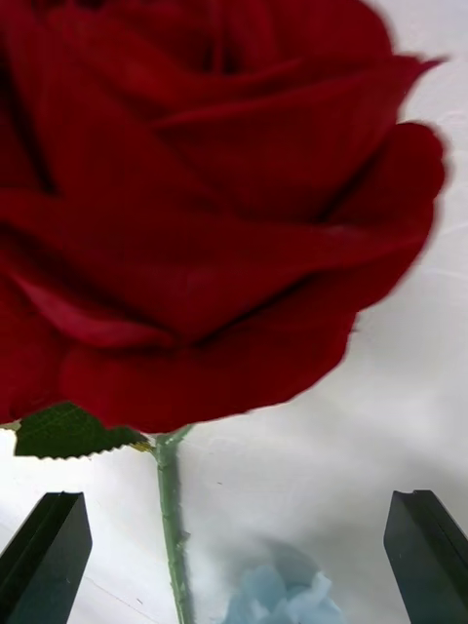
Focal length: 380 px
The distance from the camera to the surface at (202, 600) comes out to 20 centimetres.
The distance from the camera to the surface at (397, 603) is 15 centimetres.
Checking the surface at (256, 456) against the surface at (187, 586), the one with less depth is the surface at (256, 456).
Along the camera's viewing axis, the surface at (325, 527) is 15 centimetres out.
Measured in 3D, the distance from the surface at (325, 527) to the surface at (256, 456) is 4 centimetres.
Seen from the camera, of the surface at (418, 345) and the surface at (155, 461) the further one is the surface at (155, 461).
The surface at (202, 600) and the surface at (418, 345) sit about 18 centimetres from each other.
